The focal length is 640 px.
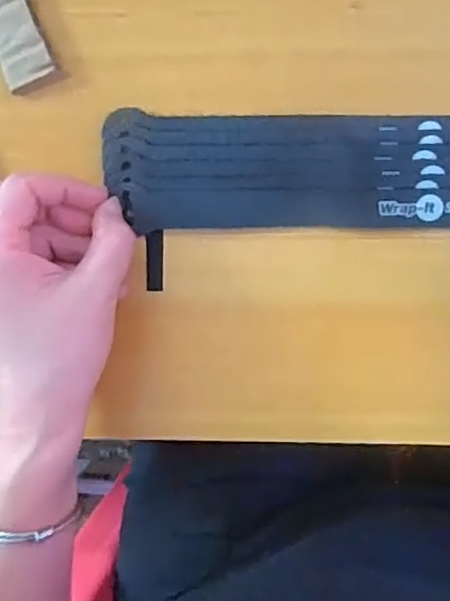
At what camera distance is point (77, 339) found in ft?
0.941

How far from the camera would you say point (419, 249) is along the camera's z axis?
0.966ft

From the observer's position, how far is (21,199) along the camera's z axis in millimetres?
288

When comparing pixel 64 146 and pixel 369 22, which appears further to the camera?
pixel 64 146

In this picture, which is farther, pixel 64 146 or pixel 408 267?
pixel 64 146

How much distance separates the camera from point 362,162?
0.296 metres

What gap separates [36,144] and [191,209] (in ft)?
0.291

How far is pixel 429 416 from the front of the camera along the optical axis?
0.959 ft

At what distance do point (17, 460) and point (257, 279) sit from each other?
13.1 centimetres

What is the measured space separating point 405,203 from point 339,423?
11.0 cm

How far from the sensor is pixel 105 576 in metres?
0.426

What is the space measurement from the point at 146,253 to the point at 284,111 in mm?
99

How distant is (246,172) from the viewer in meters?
0.311

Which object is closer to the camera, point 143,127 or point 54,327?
point 54,327

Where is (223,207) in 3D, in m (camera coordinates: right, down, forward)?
(0.000, -0.046, 0.317)

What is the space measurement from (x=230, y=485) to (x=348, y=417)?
0.117 metres

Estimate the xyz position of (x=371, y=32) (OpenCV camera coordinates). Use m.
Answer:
(0.069, -0.126, 0.287)

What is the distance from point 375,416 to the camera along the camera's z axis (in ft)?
0.988

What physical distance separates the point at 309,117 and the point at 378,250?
72mm

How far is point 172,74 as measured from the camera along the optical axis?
0.307 m

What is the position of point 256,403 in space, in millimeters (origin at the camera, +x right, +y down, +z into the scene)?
(16, 50, 318)
